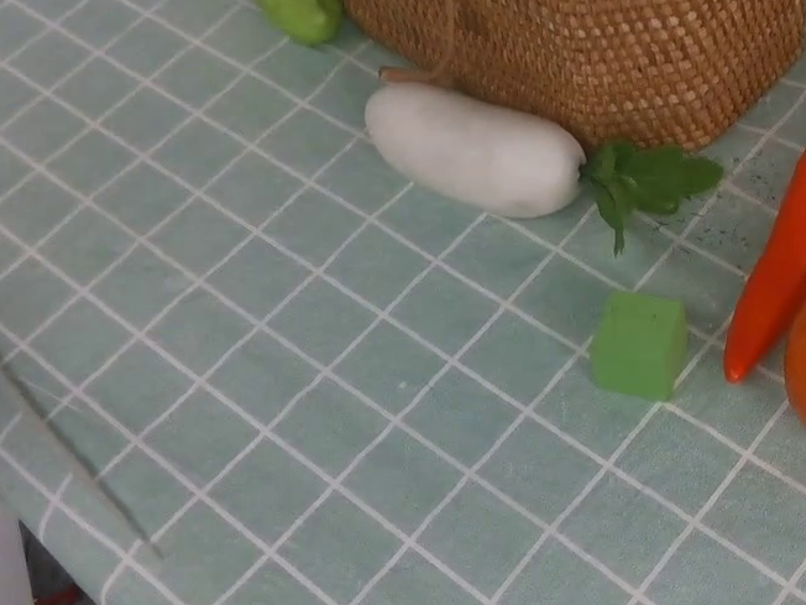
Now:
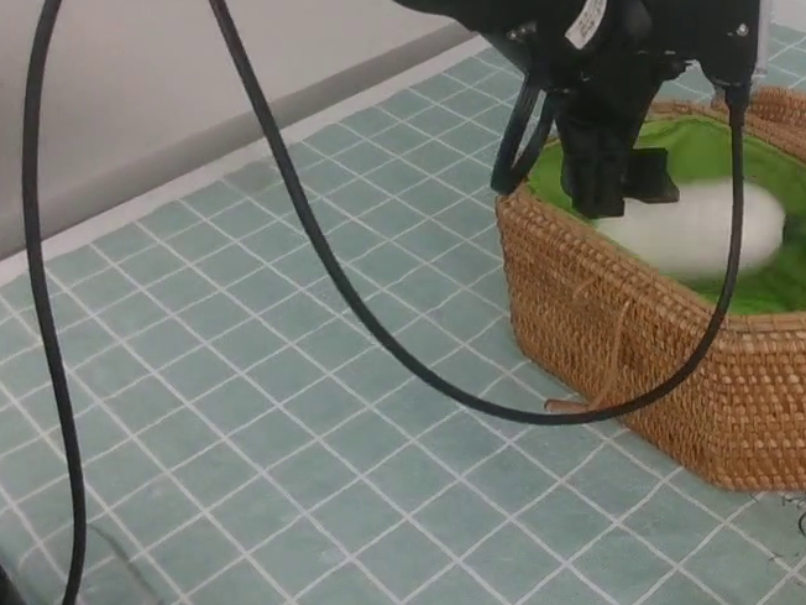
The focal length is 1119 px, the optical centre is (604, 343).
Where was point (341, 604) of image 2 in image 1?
[196, 331]
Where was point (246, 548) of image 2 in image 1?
[82, 285]
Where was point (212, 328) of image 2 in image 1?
[6, 45]
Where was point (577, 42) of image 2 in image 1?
moved
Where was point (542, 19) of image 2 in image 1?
moved
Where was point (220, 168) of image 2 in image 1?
out of view
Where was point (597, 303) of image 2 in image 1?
out of view
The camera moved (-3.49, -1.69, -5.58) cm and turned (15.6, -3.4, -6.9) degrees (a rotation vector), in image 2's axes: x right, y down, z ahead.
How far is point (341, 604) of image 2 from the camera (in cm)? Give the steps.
Same point in image 1: (196, 331)
Lens distortion: small
Corrected for the turn = (196, 331) rotated by (-15.6, 3.4, 6.9) degrees = (245, 593)
Disparity in x = 245 - 341 = -96 px
Pixels from centre = 245 - 604 = -359 px
Depth = (focal length × move right - pixels from centre × move ahead) / disparity = (1119 × (-3.49) - (-359) × (-5.58)) / (-96) = (-3905.31 - 2003.22) / (-96) = -5908.53 / (-96) = 61.5 cm
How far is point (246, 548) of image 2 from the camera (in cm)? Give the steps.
Same point in image 1: (82, 285)
Lens distortion: small
Corrected for the turn = (82, 285) rotated by (-15.6, 3.4, 6.9) degrees = (146, 532)
Disparity in x = 146 - 246 = -100 px
Pixels from centre = 146 - 604 = -458 px
Depth = (focal length × move right - pixels from centre × move ahead) / disparity = (1119 × (-3.49) - (-458) × (-5.58)) / (-100) = (-3905.31 - 2555.64) / (-100) = -6460.95 / (-100) = 64.6 cm
